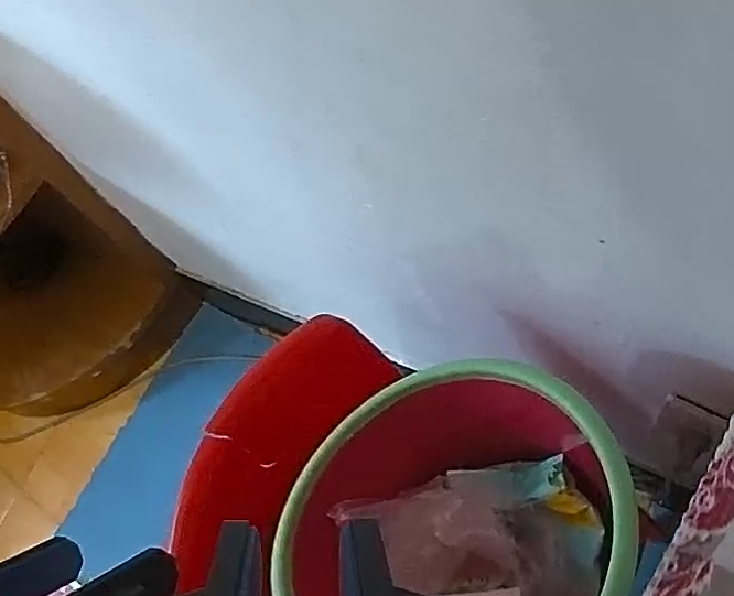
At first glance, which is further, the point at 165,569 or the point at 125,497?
the point at 125,497

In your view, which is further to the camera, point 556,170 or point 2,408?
point 2,408

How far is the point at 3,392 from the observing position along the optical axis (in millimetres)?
1129

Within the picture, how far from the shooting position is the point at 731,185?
296mm

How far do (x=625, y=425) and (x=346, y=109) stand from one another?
0.432 meters

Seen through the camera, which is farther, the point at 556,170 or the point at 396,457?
the point at 396,457

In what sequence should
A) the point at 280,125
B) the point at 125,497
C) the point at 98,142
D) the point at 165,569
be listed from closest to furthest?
the point at 165,569
the point at 280,125
the point at 98,142
the point at 125,497

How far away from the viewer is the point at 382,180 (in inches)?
19.29

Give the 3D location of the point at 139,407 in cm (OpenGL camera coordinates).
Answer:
(-40.2, -19.0, -114.8)

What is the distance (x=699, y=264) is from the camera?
1.205 ft

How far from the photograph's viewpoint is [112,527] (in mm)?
1050

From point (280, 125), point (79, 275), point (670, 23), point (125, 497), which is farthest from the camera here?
point (79, 275)

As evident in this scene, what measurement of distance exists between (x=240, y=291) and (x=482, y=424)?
0.580 metres

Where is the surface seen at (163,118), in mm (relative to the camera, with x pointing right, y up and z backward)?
(-180, 165, -582)

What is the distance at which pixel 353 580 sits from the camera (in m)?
0.100

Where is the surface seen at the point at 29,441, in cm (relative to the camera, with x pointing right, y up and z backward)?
(-66.0, -27.2, -119.5)

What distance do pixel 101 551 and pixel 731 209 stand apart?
1074mm

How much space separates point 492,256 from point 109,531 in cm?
87.1

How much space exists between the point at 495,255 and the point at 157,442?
0.801m

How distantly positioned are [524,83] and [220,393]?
0.890 metres

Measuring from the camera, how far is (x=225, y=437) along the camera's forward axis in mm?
508

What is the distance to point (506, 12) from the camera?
0.285 metres

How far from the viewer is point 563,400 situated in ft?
1.350
